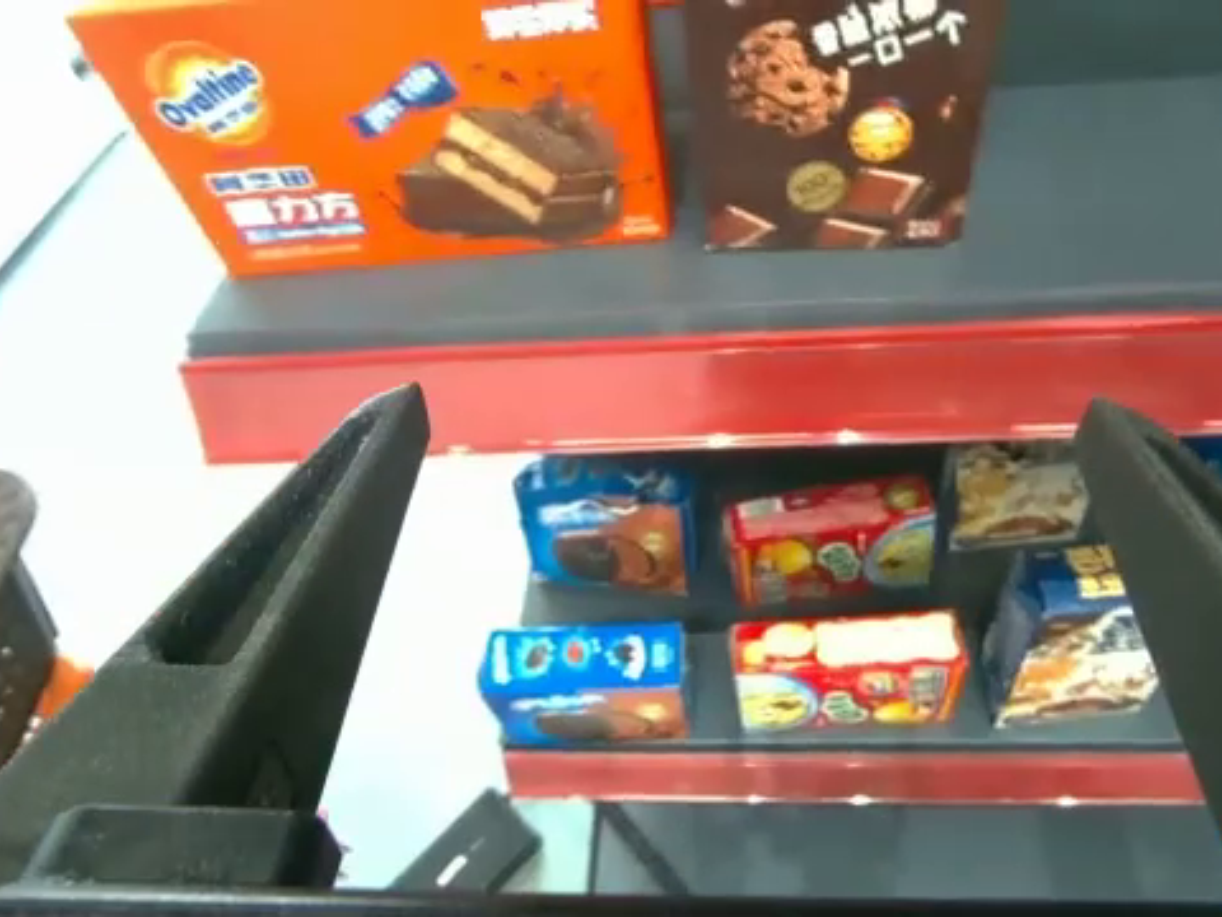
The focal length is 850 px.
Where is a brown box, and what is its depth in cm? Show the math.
Pixel: (841, 85)
Endpoints: (693, 124), (978, 124)
Span in the image = 978 - 693 = 285 px
Physical span ≈ 8.2 cm
Distance = focal length × physical span / span in the image = 850 × 8.2 / 285 = 24.5 cm
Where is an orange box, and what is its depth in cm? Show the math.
Pixel: (375, 131)
Endpoints: (143, 137), (658, 137)
Span in the image = 658 - 143 = 515 px
Physical span ≈ 16.4 cm
Distance = focal length × physical span / span in the image = 850 × 16.4 / 515 = 27.1 cm
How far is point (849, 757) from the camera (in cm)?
56.9
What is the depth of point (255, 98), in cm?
25.5
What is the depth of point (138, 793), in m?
0.066
